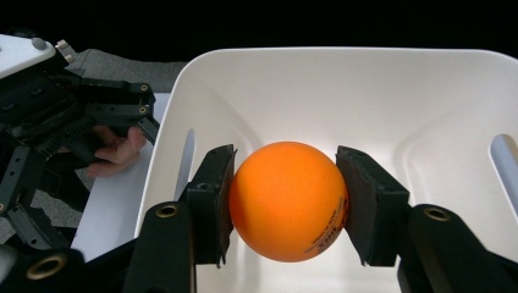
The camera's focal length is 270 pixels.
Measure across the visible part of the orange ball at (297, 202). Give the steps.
Real span ≈ 3.8 cm
Edges: (230, 202), (348, 202)
Span in pixels = 348 - 230 = 118 px
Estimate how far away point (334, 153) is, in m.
0.323
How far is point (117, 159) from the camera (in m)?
0.260
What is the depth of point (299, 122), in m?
0.292
